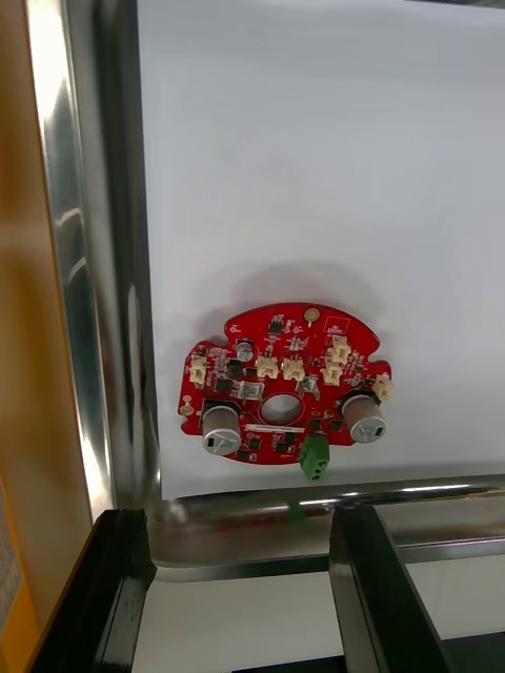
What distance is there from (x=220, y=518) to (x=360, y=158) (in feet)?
0.569

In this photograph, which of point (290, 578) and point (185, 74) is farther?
point (290, 578)

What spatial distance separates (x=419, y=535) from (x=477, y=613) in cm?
13.9

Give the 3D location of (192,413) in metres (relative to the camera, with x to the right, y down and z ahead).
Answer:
(-0.022, 0.038, 0.181)

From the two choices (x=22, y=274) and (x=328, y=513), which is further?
(x=328, y=513)

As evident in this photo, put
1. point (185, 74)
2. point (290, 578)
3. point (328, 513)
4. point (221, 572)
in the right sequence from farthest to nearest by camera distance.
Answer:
1. point (290, 578)
2. point (328, 513)
3. point (221, 572)
4. point (185, 74)

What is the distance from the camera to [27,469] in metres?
0.190

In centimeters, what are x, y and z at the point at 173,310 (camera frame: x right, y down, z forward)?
(-2.8, -0.6, 16.9)

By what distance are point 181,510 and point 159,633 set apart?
0.102 meters

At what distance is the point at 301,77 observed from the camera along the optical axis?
0.475 feet

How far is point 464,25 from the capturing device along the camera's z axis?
14.6 cm

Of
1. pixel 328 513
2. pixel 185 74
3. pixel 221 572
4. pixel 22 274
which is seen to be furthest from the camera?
pixel 328 513

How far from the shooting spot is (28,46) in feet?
0.358

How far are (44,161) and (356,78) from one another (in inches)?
4.34

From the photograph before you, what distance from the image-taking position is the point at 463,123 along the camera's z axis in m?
0.158

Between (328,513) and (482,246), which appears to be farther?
(328,513)

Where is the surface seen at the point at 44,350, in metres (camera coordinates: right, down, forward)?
(-0.082, 0.010, 0.171)

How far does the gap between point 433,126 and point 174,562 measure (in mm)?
210

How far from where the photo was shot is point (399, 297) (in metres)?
0.180

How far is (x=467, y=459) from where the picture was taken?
22.1 centimetres

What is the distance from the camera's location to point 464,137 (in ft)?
0.523

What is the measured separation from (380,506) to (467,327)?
10.1cm

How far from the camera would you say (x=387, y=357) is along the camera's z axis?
19.0 cm
